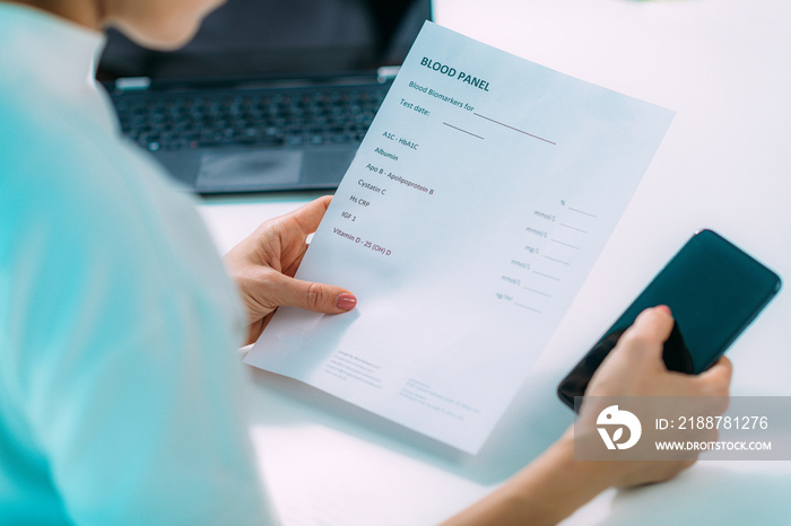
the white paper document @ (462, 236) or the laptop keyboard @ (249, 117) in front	white paper document
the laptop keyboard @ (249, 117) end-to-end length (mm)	241
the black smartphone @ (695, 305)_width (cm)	7.0
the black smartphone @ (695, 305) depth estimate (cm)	66.4
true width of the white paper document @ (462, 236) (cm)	18.4
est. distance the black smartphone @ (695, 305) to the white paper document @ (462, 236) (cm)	16.8
